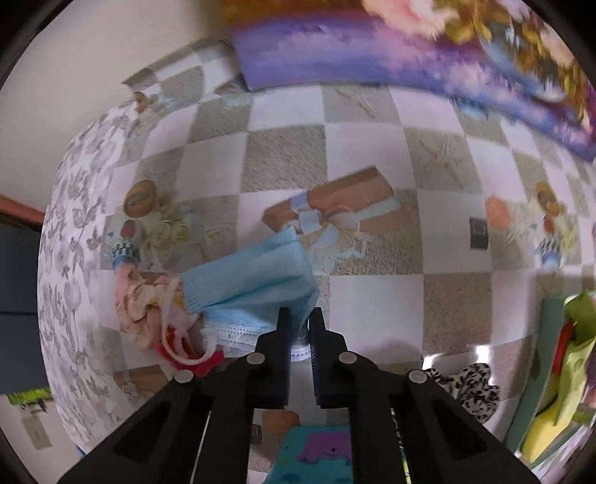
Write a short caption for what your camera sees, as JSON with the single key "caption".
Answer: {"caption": "A robot gripper reaching over a checkered tablecloth toward a blue face mask"}
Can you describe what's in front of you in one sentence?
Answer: My black gripper is over a table with a grey and white checkered cloth, where a blue face mask lies beside some crumpled pink and red fabric, with a box of colourful items on the right and a floral picture at the back.
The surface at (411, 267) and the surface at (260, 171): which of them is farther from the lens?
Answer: the surface at (260, 171)
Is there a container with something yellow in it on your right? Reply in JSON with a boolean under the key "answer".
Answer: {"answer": true}
